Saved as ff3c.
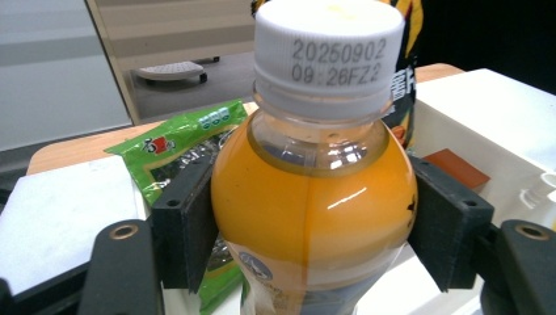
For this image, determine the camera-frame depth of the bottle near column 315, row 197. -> Roughly 6.2 centimeters.
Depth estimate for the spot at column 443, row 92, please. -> Roughly 49.6 centimeters.
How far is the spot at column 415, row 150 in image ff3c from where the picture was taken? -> Roughly 32.7 centimeters.
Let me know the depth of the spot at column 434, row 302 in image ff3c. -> Roughly 21.8 centimeters.
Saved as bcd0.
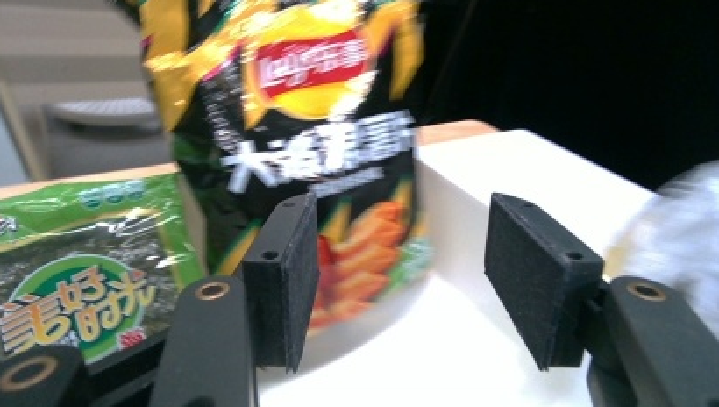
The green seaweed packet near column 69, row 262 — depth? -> Roughly 17.1 centimeters.
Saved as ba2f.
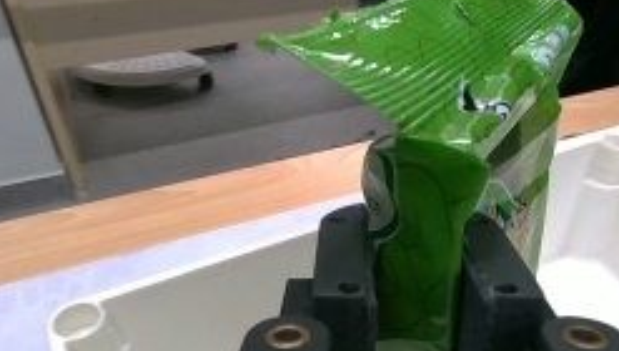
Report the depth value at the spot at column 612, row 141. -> Roughly 29.0 centimeters.
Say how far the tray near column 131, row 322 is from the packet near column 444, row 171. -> Roughly 16.7 centimeters.
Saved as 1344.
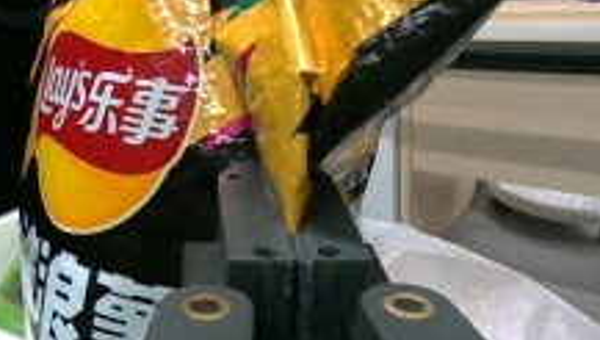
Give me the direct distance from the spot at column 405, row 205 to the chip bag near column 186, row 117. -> Roughly 160.6 centimeters.
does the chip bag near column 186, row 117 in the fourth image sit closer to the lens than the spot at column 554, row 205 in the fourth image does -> Yes.
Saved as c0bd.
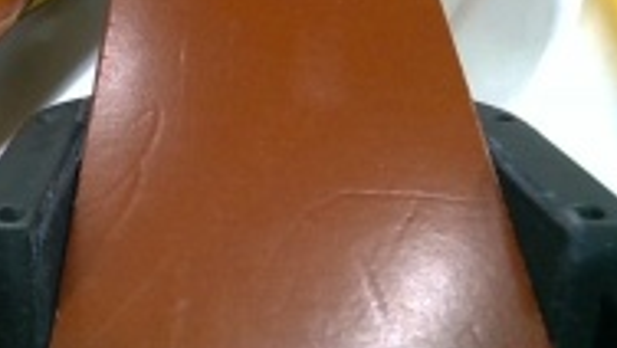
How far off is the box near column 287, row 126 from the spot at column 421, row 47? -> Roughly 2.3 centimeters.
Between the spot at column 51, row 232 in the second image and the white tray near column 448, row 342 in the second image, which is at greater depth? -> The white tray near column 448, row 342 in the second image.
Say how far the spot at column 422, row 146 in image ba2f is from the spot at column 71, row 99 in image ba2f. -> Roughly 193.3 centimeters.
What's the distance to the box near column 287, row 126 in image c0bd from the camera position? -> Roughly 7.9 centimeters.
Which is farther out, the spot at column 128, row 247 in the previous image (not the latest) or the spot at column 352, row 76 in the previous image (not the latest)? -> The spot at column 128, row 247 in the previous image (not the latest).
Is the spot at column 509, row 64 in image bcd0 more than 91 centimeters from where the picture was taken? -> Yes.
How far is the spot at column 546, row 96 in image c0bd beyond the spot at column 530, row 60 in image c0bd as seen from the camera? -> Roughly 2.9 centimeters.
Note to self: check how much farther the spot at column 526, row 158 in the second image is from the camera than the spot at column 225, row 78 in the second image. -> Roughly 36.0 centimeters.
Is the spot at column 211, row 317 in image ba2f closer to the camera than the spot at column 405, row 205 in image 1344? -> Yes.
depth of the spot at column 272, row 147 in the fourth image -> Roughly 10.1 centimeters.
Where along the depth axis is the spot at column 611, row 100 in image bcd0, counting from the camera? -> Roughly 116.4 centimeters.
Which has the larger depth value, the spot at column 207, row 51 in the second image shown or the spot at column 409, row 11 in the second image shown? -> The spot at column 409, row 11 in the second image shown.
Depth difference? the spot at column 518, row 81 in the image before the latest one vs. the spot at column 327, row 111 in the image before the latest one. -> Roughly 135.0 centimeters.
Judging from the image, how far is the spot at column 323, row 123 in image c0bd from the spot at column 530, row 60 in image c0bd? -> Roughly 10.1 centimeters.
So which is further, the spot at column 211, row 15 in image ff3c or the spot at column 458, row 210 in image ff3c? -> The spot at column 211, row 15 in image ff3c.
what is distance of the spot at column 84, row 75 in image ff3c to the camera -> Roughly 114.5 centimeters.
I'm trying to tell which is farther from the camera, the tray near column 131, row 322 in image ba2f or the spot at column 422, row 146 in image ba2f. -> The tray near column 131, row 322 in image ba2f.
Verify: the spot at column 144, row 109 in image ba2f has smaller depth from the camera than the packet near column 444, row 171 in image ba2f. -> No.
